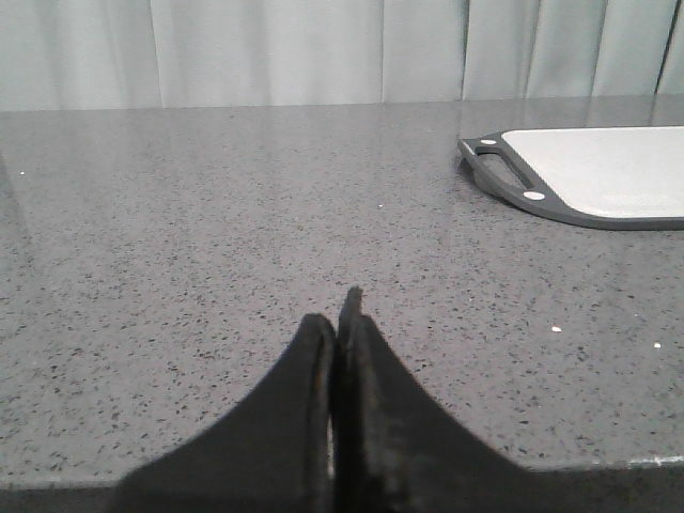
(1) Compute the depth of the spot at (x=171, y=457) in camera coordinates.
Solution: Approximately 6 centimetres.
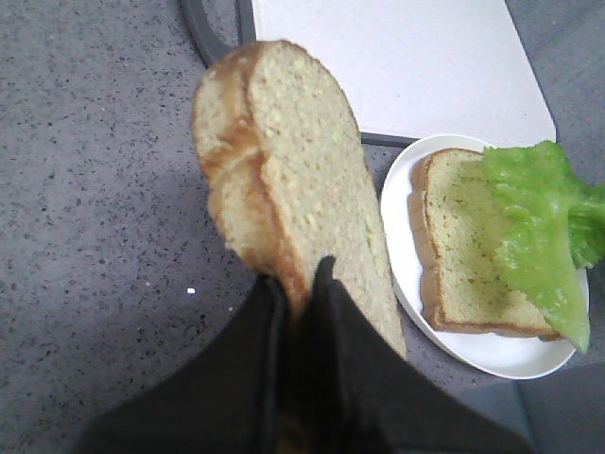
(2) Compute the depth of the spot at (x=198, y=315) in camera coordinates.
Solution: Approximately 25 centimetres.
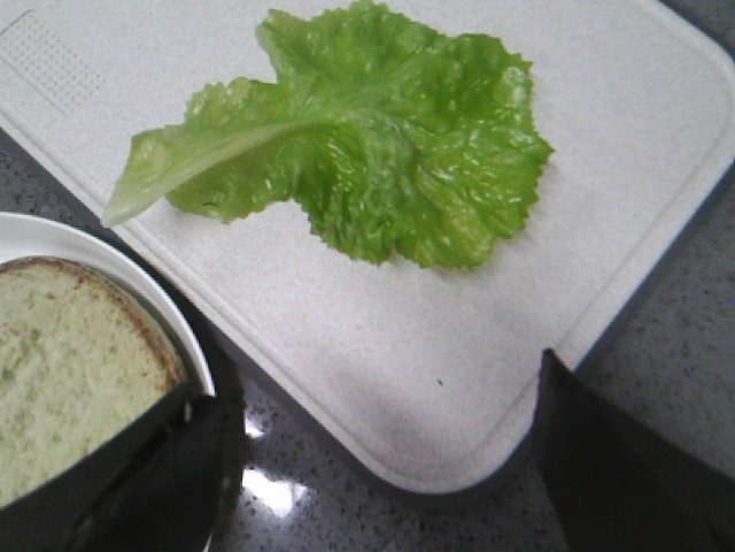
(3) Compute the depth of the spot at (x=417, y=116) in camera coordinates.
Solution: Approximately 22 centimetres.
